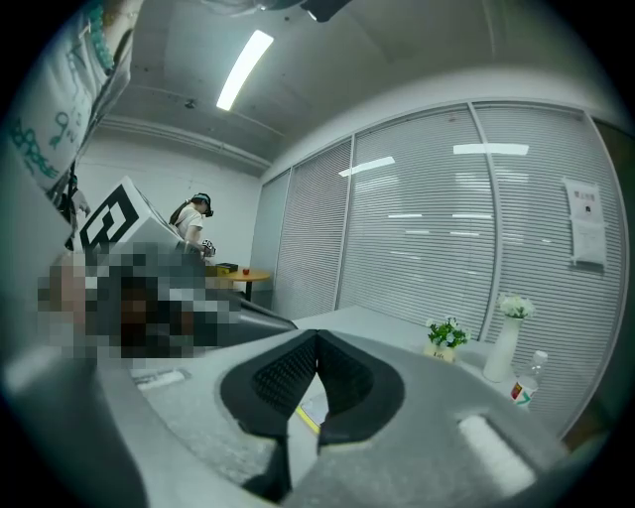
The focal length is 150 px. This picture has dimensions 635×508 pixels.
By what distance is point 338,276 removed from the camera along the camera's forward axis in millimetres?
1329

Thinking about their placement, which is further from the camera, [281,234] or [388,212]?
[281,234]

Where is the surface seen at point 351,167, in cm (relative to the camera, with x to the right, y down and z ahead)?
(32.8, -86.1, 134.1)

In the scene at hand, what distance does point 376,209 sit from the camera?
45.43 inches

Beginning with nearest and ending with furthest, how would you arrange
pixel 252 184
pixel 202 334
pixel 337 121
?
pixel 202 334 < pixel 337 121 < pixel 252 184

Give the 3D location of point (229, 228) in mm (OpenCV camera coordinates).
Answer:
(-1752, -505, 2686)

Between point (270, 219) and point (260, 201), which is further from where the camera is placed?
point (260, 201)

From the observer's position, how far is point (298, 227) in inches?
73.60

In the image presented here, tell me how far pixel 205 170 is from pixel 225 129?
0.945 metres

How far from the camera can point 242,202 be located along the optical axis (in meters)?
2.822

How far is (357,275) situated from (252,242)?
2449 millimetres

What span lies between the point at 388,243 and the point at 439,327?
0.706m

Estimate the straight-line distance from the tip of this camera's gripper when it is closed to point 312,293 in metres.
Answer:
1.514

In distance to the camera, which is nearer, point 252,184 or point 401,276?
point 401,276

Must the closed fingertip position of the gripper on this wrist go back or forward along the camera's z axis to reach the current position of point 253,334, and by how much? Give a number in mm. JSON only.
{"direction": "back", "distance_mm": 21}

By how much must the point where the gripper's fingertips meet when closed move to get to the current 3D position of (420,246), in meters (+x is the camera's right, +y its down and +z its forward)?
(0.692, -0.105, 0.790)

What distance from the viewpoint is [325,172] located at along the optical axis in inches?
63.94

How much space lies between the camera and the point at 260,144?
275.2 centimetres

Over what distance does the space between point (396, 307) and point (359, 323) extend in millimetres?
350

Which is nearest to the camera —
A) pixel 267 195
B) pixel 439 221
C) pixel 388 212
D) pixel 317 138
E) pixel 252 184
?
pixel 439 221

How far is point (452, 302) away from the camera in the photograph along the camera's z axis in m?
0.709

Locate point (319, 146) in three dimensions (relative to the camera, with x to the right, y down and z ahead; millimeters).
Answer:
(20, -1431, 1735)

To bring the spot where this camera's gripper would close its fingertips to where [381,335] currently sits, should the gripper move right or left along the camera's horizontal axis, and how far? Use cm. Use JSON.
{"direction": "right", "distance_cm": 32.8}

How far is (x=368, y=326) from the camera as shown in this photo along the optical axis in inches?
30.58

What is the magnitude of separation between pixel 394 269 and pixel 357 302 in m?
0.405

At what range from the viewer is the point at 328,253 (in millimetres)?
1463

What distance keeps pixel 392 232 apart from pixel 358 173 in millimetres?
686
